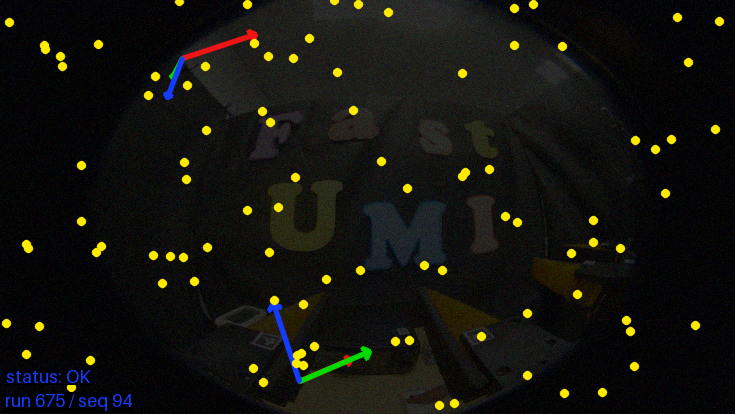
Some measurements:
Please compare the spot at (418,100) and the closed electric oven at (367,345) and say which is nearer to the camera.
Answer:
The closer one is the closed electric oven at (367,345).
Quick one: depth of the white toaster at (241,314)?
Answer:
Depth: 19.0 in.
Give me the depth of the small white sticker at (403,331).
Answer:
It's 16.9 in away.
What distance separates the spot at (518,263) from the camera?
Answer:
Looks like 28.9 in.
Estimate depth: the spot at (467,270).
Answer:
About 29.2 in from the camera.
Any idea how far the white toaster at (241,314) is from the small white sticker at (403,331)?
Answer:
Around 24.0 in, point to point.
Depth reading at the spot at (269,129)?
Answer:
33.1 in.
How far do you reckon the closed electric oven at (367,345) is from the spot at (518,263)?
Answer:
Close to 36.7 in.
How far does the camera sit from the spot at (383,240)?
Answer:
Its depth is about 29.7 in.
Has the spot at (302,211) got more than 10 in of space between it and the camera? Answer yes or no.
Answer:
Yes
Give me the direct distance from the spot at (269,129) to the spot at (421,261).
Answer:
Approximately 43.8 in.
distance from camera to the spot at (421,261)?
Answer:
It's about 29.4 in away.
